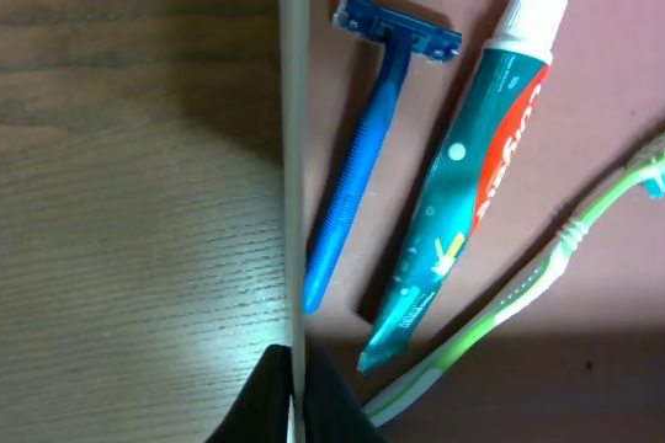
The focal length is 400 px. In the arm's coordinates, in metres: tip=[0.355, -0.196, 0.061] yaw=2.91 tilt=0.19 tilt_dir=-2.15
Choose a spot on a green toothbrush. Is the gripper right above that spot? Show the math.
Green toothbrush: at (649, 171)
Spot straight below the gripper: (274, 257)
Gap right in the image ~ 0.144 m
Gap up in the image ~ 0.038 m
Image right, in the arm's axes = (cos(yaw), sin(yaw)) = (cos(2.91), sin(2.91)) = (-0.973, 0.230)
Image up, in the arm's axes = (-sin(yaw), cos(yaw)) = (-0.230, -0.973)
Move = gap right * image right + gap up * image up = 0.144 * (-0.973, 0.230) + 0.038 * (-0.230, -0.973) = (-0.149, -0.004) m
Goal = tip + move = (0.355, -0.196) + (-0.149, -0.004) = (0.206, -0.200) m
Length of the move = sqrt((-0.149)**2 + (-0.004)**2) = 0.149 m
Lined up (within 0.02 m)? 0.149 >= 0.02, so no
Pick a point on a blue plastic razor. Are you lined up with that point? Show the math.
Blue plastic razor: at (403, 32)
Spot straight below the gripper: (274, 257)
Gap right in the image ~ 0.043 m
Gap up in the image ~ 0.084 m
Image right, in the arm's axes = (cos(yaw), sin(yaw)) = (cos(2.91), sin(2.91)) = (-0.973, 0.230)
Image up, in the arm's axes = (-sin(yaw), cos(yaw)) = (-0.230, -0.973)
Move = gap right * image right + gap up * image up = 0.043 * (-0.973, 0.230) + 0.084 * (-0.230, -0.973) = (-0.061, -0.072) m
Goal = tip + move = (0.355, -0.196) + (-0.061, -0.072) = (0.294, -0.268) m
Length of the move = sqrt((-0.061)**2 + (-0.072)**2) = 0.094 m
Lined up (within 0.02 m)? 0.094 >= 0.02, so no
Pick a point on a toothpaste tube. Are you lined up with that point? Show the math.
Toothpaste tube: at (472, 160)
Spot straight below the gripper: (274, 257)
Gap right in the image ~ 0.068 m
Gap up in the image ~ 0.043 m
Image right, in the arm's axes = (cos(yaw), sin(yaw)) = (cos(2.91), sin(2.91)) = (-0.973, 0.230)
Image up, in the arm's axes = (-sin(yaw), cos(yaw)) = (-0.230, -0.973)
Move = gap right * image right + gap up * image up = 0.068 * (-0.973, 0.230) + 0.043 * (-0.230, -0.973) = (-0.076, -0.026) m
Goal = tip + move = (0.355, -0.196) + (-0.076, -0.026) = (0.279, -0.222) m
Length of the move = sqrt((-0.076)**2 + (-0.026)**2) = 0.080 m
Lined up (within 0.02 m)? 0.080 >= 0.02, so no
